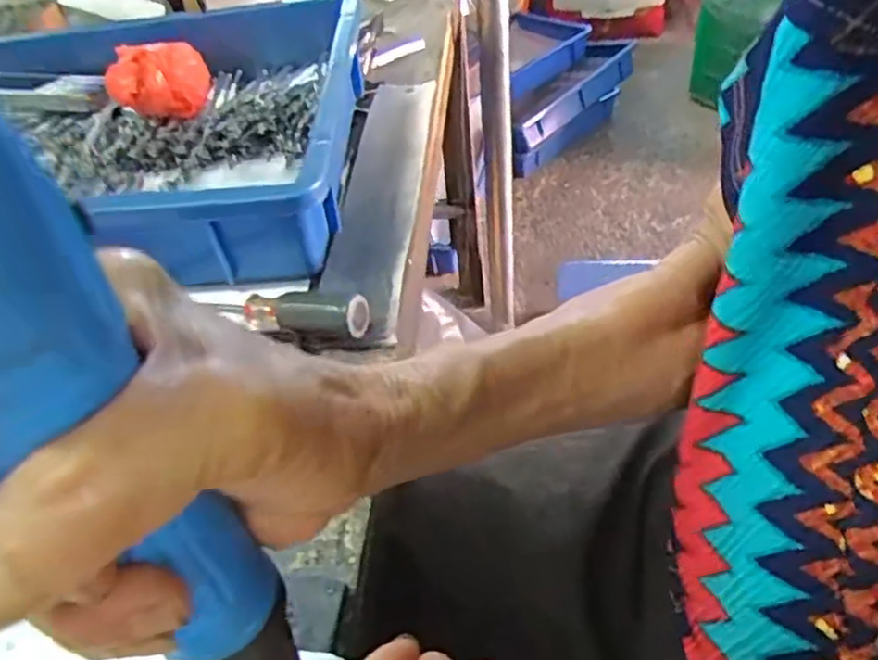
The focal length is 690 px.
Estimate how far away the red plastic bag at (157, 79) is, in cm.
54.7
